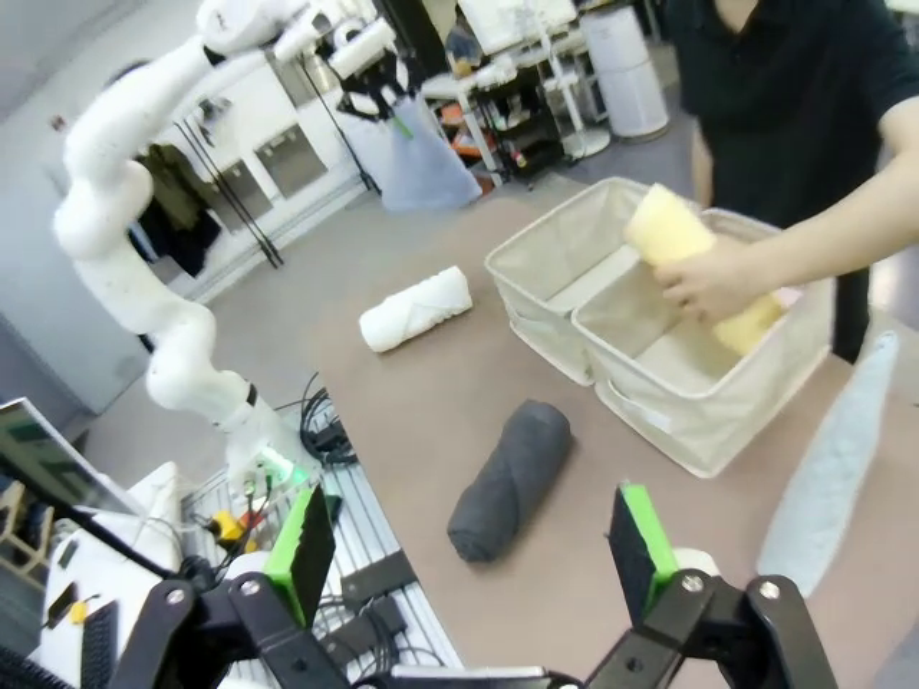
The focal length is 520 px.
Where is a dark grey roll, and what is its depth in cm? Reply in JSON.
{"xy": [511, 477], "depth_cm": 57.8}
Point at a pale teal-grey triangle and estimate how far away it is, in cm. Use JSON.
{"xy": [837, 468], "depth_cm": 37.1}
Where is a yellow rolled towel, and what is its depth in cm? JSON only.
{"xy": [669, 230], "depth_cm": 54.5}
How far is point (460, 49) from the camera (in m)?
3.281
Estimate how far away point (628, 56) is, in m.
2.742
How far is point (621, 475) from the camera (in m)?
0.598
